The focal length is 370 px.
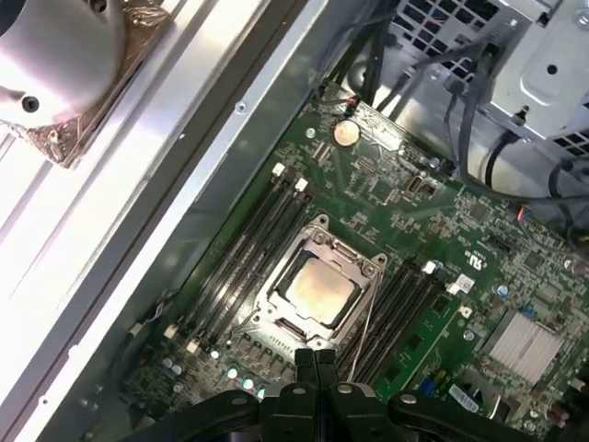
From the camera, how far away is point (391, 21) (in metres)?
0.284

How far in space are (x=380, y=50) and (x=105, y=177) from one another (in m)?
0.255

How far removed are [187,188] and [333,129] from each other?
0.563 feet

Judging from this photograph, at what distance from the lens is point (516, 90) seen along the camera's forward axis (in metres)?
0.207

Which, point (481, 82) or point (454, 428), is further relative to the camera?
point (481, 82)

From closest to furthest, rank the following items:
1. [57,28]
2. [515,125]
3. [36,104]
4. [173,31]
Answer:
[515,125]
[57,28]
[36,104]
[173,31]

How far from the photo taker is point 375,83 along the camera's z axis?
0.979 feet

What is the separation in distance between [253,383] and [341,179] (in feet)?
0.577

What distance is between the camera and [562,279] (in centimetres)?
29.0

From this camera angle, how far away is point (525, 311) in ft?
0.929

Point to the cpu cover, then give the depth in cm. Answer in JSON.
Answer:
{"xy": [361, 266], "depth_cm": 28.6}

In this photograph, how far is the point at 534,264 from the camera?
0.948 ft

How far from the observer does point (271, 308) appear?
285 millimetres

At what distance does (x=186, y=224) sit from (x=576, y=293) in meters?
0.305

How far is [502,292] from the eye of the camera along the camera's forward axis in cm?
28.2

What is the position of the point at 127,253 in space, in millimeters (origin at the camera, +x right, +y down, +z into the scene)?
(-64, 11, 141)

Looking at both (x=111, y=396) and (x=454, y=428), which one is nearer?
(x=454, y=428)

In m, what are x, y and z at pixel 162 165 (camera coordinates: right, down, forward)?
(-0.050, -0.023, 0.141)

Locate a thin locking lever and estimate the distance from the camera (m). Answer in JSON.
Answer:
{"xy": [364, 324], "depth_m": 0.288}
